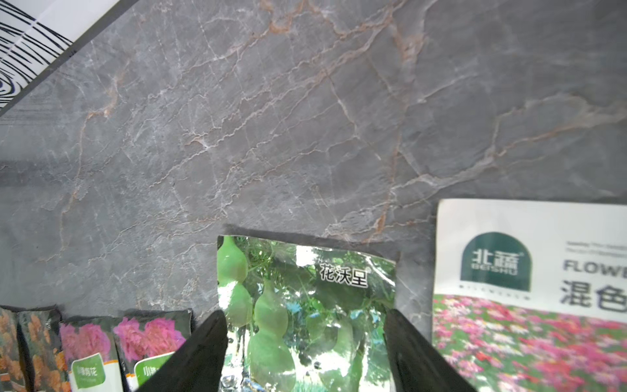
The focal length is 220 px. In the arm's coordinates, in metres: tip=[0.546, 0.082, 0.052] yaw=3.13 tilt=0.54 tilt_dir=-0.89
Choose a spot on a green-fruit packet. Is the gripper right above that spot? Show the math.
Green-fruit packet: at (305, 305)
Spot straight below the gripper: (330, 284)
Gap right in the image ≈ -0.016 m
Gap up in the image ≈ -0.016 m
Image right, in the arm's axes = (cos(yaw), sin(yaw)) = (cos(3.13), sin(3.13)) = (-1.000, 0.012)
Image up, in the arm's axes = (-sin(yaw), cos(yaw)) = (-0.012, -1.000)
Move = gap right * image right + gap up * image up = -0.016 * (-1.000, 0.012) + (-0.016) * (-0.012, -1.000) = (0.016, 0.016) m
Target = tip + move = (0.546, 0.082) + (0.016, 0.016) = (0.562, 0.098) m
Distance to move = sqrt(0.016^2 + 0.016^2) = 0.023 m
Lined up (within 0.02 m)? 0.023 >= 0.02, so no
